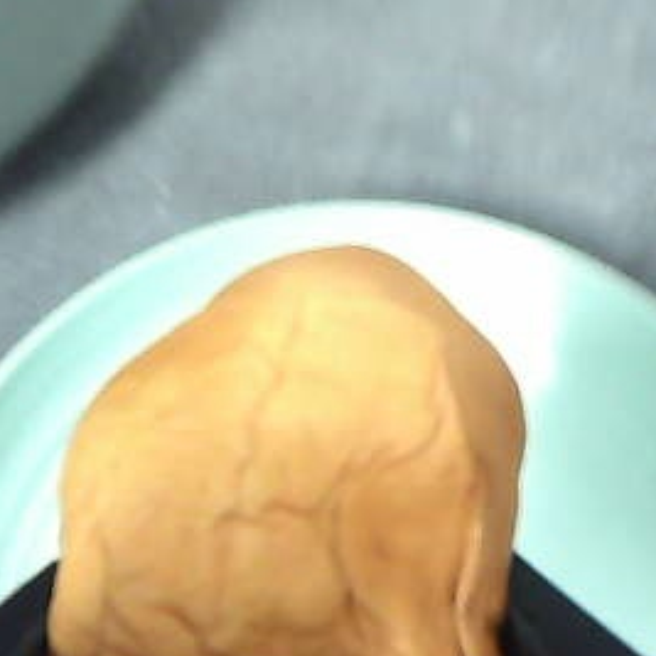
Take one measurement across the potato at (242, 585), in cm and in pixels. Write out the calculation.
Real size: about 4.0 cm
Edge pixels: (57, 581), (504, 592)
Size in the image = sqrt((504 - 57)^2 + (592 - 581)^2) = 447 px
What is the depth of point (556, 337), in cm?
24.6
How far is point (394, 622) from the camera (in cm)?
9.2
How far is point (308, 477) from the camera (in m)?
0.095
